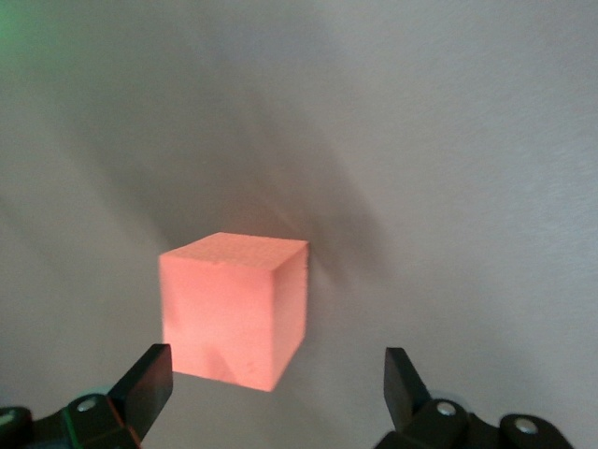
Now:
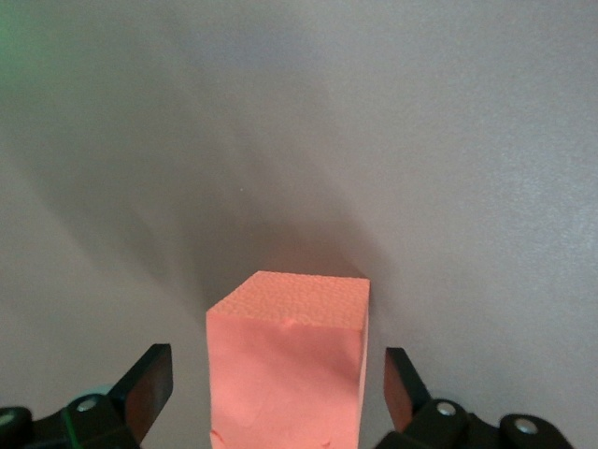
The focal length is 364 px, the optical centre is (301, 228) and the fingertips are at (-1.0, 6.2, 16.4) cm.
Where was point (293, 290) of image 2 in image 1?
[238, 245]
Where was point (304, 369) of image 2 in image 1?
[233, 300]
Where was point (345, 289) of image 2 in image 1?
[281, 246]
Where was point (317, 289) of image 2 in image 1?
[258, 245]
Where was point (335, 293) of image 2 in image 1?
[271, 248]
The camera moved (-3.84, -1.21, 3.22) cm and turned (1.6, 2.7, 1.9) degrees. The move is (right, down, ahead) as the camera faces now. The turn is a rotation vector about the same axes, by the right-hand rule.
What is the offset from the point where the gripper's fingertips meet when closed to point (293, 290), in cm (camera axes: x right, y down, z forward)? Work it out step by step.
Match in image 1: (238, 245)
Lens distortion: small
Without the rotation = (238, 245) rotated by (-1.6, -2.7, -1.9) degrees = (221, 258)
Parallax in x = 221 − 293 = -72 px
Pixels from centre = 221 − 301 = -80 px
Depth = (focal length × move right − pixels from centre × move ahead) ÷ parallax = (364 × (-3.84) − (-80) × 3.22) ÷ (-72) = (-1397.76 − (-257.6)) ÷ (-72) = -1140.16 ÷ (-72) = 15.8 cm
Right of the camera = (x − centre x) × depth ÷ focal length = (293 − 301) × 15.8 ÷ 364 = -0.3 cm
Down from the camera = (y − centre y) × depth ÷ focal length = (290 − 228) × 15.8 ÷ 364 = 2.7 cm
Offset = (right, down, depth) − fingertips = (-0.3, 2.7, 15.8) − (-1.0, 6.2, 16.4) = (0.7, -3.5, -0.6) cm
Between the fingers? no
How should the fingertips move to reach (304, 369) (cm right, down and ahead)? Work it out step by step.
Match in image 1: (233, 300)
Lens distortion: small
Without the rotation = (233, 300) rotated by (-1.6, -2.7, -1.9) degrees = (217, 314)
Parallax in x = 217 − 304 = -87 px
Pixels from centre = 217 − 301 = -84 px
Depth = (focal length × move right − pixels from centre × move ahead) ÷ parallax = (364 × (-3.84) − (-84) × 3.22) ÷ (-87) = (-1397.76 − (-270.48)) ÷ (-87) = -1127.28 ÷ (-87) = 13.0 cm
Right of the camera = (x − centre x) × depth ÷ focal length = (304 − 301) × 13.0 ÷ 364 = 0.1 cm
Down from the camera = (y − centre y) × depth ÷ focal length = (369 − 228) × 13.0 ÷ 364 = 5.0 cm
Offset = (right, down, depth) − fingertips = (0.1, 5.0, 13.0) − (-1.0, 6.2, 16.4) = (1.1, -1.2, -3.4) cm
Between the fingers? maybe
